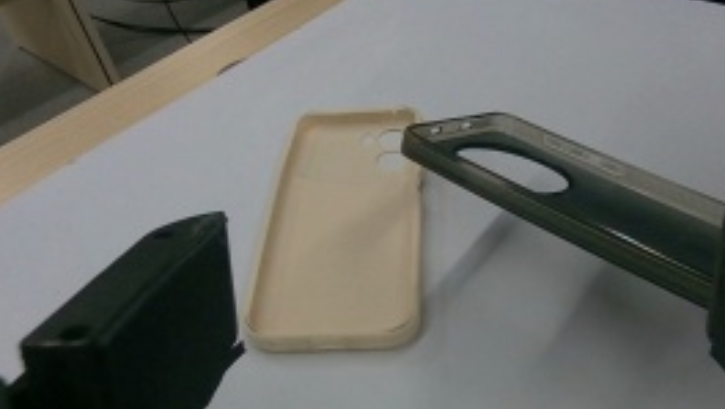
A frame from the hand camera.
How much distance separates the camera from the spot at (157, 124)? 42.0 cm
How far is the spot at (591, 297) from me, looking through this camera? 27.3 cm
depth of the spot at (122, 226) 35.2 cm
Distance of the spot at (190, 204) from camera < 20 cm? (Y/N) N
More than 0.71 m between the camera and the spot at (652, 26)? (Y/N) N
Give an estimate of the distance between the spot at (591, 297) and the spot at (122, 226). 25.8 cm
